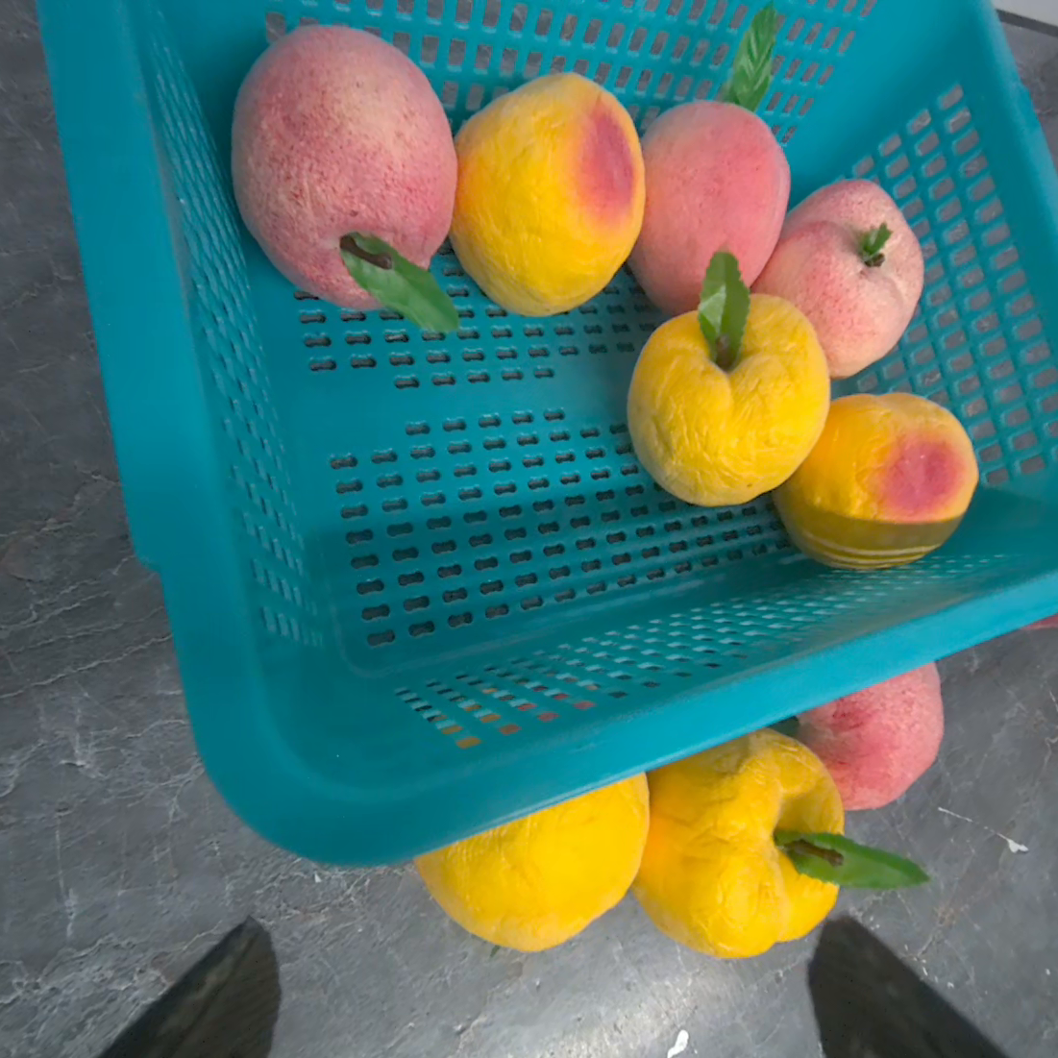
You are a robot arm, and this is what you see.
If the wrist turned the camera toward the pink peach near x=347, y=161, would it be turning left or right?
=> Left
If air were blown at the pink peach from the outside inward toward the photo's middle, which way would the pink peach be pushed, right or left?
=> Right
